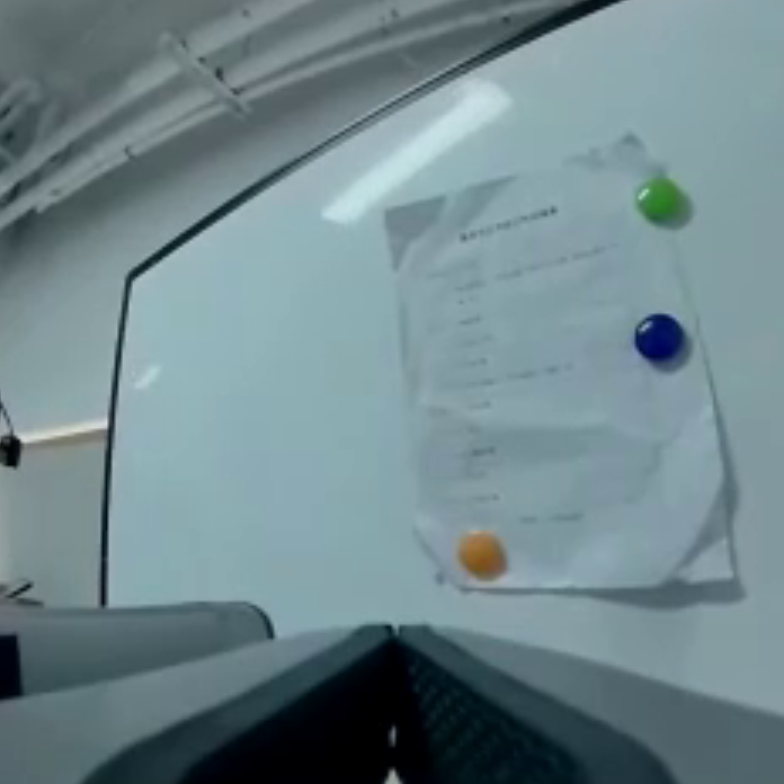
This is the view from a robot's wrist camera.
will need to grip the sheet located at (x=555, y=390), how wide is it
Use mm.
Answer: 214
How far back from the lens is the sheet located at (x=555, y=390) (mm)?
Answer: 326
